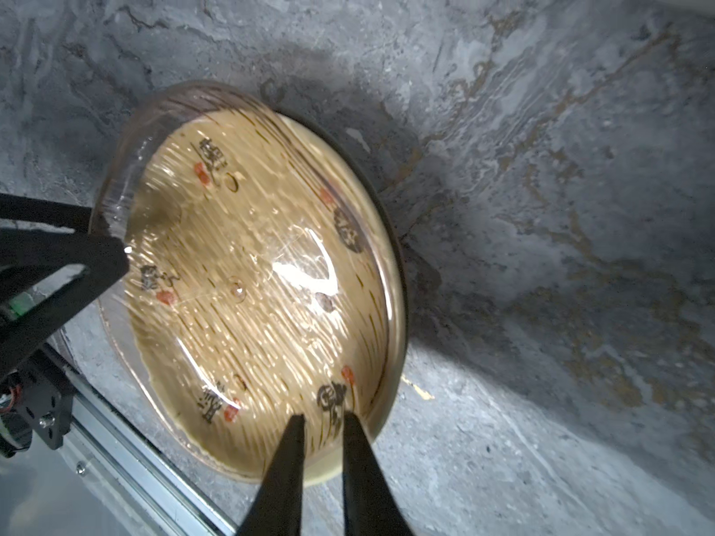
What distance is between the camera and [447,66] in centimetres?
11.8

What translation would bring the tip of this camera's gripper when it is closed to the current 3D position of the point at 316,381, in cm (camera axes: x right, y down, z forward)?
(-0.6, -0.4, 3.0)

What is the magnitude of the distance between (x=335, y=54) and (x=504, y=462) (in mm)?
180

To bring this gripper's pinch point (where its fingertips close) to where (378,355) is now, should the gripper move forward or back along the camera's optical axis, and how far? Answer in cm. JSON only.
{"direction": "forward", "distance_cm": 1.8}

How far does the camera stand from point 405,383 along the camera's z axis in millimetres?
144

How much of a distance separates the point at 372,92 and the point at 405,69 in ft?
0.05

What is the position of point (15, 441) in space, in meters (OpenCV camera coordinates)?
(-0.373, 0.179, 0.289)

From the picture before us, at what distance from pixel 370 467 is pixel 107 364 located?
0.25m

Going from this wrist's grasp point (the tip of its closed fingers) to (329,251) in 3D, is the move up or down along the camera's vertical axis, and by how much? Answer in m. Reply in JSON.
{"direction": "up", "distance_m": 0.054}

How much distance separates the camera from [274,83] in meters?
0.14

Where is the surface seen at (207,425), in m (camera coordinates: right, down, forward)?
(-0.073, 0.072, 0.140)

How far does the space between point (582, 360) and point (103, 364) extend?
30.9cm

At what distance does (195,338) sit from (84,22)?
0.695 ft

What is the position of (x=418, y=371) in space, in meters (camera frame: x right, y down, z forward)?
(0.026, 0.044, 0.141)

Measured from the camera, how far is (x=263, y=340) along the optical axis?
13.2 centimetres

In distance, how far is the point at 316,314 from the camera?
0.406ft

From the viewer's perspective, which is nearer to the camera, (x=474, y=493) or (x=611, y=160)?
(x=611, y=160)

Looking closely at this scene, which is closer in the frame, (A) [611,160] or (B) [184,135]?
(A) [611,160]

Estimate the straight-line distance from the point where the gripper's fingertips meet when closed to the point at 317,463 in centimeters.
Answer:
2.8

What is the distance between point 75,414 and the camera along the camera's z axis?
245mm

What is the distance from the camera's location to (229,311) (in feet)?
0.45

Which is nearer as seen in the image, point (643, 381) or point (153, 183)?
point (643, 381)

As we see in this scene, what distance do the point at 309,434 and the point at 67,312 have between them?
0.11 metres

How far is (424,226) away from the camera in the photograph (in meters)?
0.13

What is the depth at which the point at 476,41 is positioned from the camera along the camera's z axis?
11.4cm
